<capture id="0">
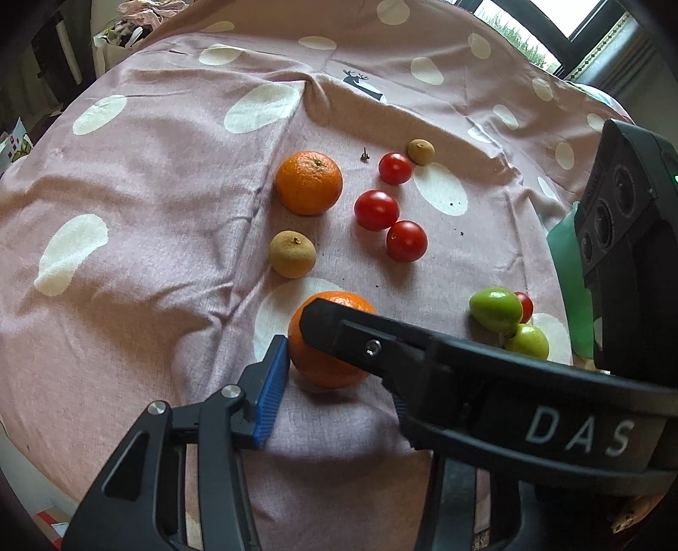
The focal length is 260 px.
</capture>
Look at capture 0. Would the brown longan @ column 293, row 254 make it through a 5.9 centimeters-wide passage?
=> Yes
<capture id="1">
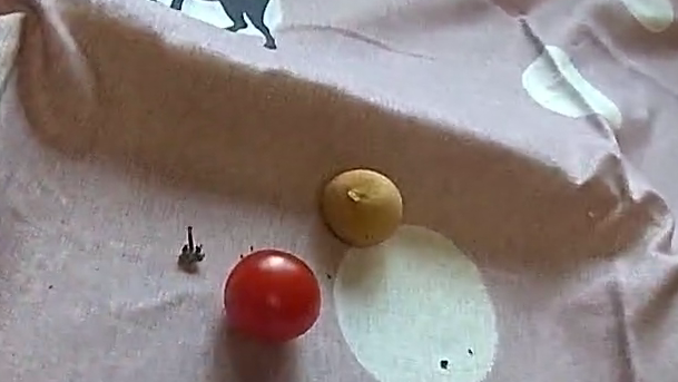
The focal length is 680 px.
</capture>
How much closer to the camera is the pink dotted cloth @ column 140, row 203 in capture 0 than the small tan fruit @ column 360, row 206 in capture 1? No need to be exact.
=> 9 centimeters
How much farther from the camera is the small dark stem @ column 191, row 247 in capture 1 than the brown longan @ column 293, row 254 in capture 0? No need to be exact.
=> 8 centimeters
